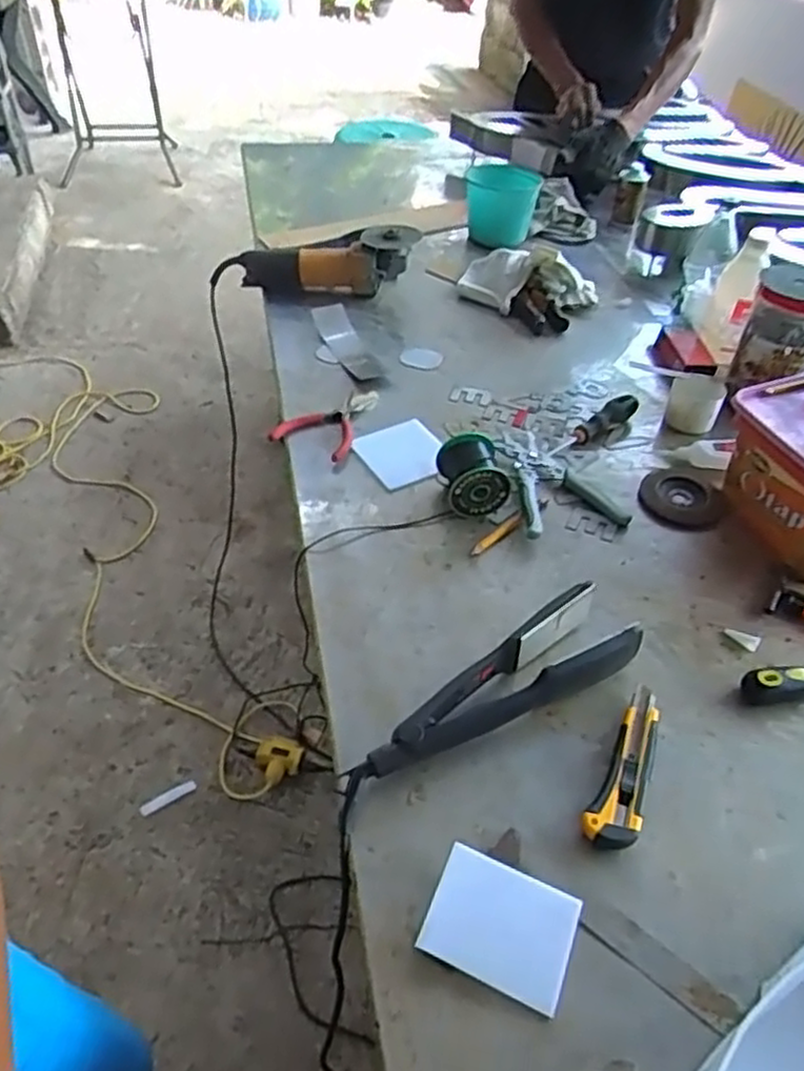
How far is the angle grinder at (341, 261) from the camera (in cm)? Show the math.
Opposite edges: (244, 271), (422, 236)
True size across the line of sight ~ 29.6 cm
Size in the image = sqrt((422 - 244)**2 + (271 - 236)**2) = 181 px
Focal length ~ 770 px
Distance from the camera = focal length * true size / size in the image = 770 * 29.6 / 181 = 125.9 cm
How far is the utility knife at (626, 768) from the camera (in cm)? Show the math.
Opposite edges: (655, 701), (594, 848)
True size across the line of sight ~ 13.5 cm
Size in the image = sqrt((655 - 594)**2 + (848 - 701)**2) = 159 px
Distance from the camera = focal length * true size / size in the image = 770 * 13.5 / 159 = 65.4 cm
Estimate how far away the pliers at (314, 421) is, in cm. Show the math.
Opposite edges: (267, 437), (378, 396)
True size across the line of sight ~ 15.6 cm
Size in the image = sqrt((378 - 267)**2 + (437 - 396)**2) = 118 px
Distance from the camera = focal length * true size / size in the image = 770 * 15.6 / 118 = 101.8 cm
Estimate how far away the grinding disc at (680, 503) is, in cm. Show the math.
Opposite edges: (637, 499), (724, 499)
True size across the line of sight ~ 10.5 cm
Size in the image = 724 - 637 = 87 px
Distance from the camera = focal length * true size / size in the image = 770 * 10.5 / 87 = 92.9 cm
